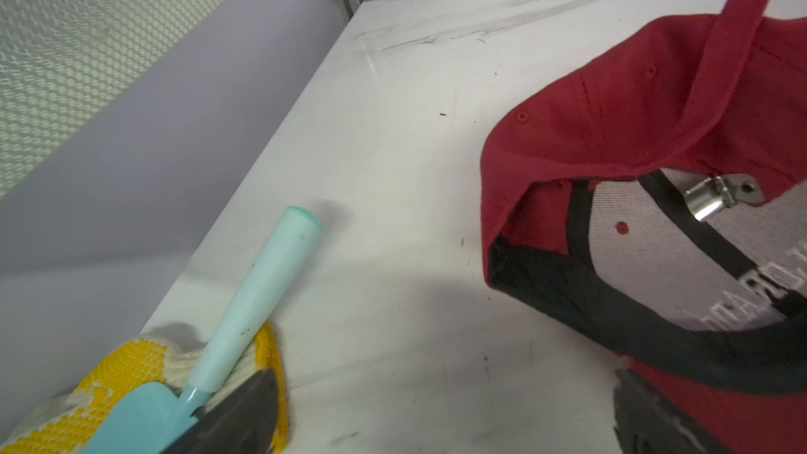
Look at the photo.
tcp to the cap along the approach axis, how far
The gripper's remaining advance to be level with the cap is 11.1 cm.
In the left-right direction, how far is the cap from the fingers?
The side offset from the fingertips to the cap works out to 14.8 cm to the right.
